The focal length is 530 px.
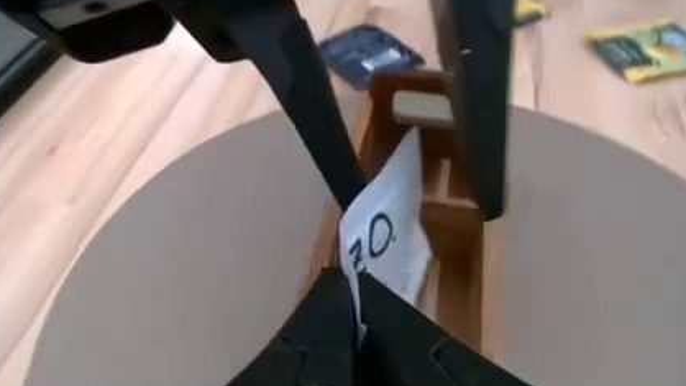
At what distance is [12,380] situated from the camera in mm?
240

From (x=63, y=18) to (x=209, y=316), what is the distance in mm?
164

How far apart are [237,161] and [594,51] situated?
0.956ft

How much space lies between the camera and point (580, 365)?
0.811 feet

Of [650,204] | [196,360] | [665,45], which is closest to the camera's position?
[196,360]

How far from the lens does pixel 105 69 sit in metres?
0.429

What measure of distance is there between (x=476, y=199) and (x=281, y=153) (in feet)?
0.794

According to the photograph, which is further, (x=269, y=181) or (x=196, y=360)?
(x=269, y=181)

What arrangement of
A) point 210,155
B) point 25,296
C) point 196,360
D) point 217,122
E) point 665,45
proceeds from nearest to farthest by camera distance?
1. point 196,360
2. point 25,296
3. point 210,155
4. point 217,122
5. point 665,45

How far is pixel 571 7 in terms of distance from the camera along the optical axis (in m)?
0.480

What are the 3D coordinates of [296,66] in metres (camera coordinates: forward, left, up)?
(0.119, 0.011, 0.028)

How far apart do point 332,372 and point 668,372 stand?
0.238m

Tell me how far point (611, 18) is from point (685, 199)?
0.212 m

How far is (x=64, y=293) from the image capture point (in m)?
0.273

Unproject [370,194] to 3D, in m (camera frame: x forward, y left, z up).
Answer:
(0.117, -0.006, 0.000)

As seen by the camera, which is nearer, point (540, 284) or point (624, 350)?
point (624, 350)

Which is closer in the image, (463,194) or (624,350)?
(624,350)

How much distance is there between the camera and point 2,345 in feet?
0.827

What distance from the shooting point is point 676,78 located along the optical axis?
0.405 metres

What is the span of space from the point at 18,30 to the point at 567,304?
260.1cm

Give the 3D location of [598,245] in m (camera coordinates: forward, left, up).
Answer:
(0.295, -0.136, -0.028)

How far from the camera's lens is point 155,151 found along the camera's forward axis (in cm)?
35.5

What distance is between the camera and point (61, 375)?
9.45 inches
